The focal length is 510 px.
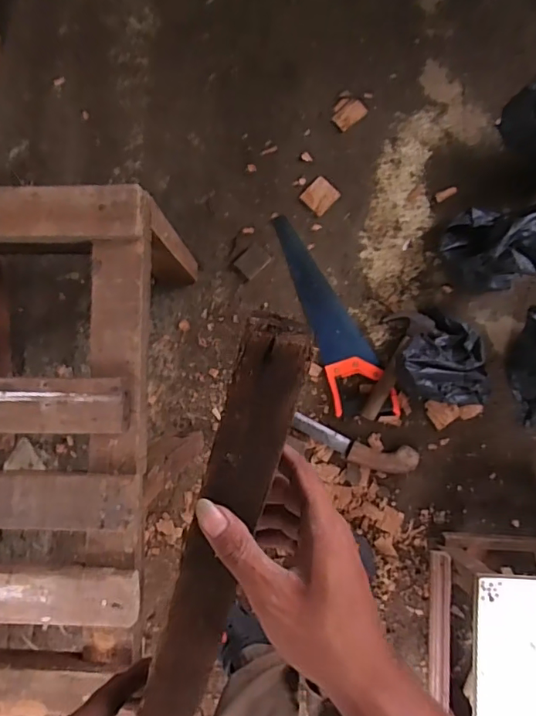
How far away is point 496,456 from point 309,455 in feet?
1.166

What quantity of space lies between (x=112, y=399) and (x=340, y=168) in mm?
666

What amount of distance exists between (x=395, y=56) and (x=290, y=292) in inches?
19.93

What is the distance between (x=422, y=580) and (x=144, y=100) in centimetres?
108.3

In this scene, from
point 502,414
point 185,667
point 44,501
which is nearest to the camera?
point 185,667

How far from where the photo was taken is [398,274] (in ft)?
3.256

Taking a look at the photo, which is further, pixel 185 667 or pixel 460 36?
pixel 460 36

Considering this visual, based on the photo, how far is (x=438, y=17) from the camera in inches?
38.62

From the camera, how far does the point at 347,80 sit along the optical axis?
1.001 m

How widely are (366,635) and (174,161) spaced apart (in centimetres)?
93.8

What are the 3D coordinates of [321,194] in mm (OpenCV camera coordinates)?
(104, -316, 992)

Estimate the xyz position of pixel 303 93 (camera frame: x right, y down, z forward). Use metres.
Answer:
(0.069, -0.511, 0.991)

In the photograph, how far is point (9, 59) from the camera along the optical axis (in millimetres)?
1013

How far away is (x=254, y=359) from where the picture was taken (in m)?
0.278

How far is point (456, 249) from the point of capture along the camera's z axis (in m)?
0.896

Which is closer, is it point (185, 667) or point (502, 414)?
point (185, 667)

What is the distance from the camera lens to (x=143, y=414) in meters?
0.596

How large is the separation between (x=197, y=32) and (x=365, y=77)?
0.343 meters

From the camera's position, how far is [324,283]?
98.9 cm

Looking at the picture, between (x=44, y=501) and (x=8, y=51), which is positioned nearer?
(x=44, y=501)

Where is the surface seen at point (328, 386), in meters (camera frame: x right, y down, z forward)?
(0.115, 0.053, 0.973)

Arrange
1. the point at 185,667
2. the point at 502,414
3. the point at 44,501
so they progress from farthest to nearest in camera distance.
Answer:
the point at 502,414, the point at 44,501, the point at 185,667

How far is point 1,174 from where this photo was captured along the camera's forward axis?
102.7cm
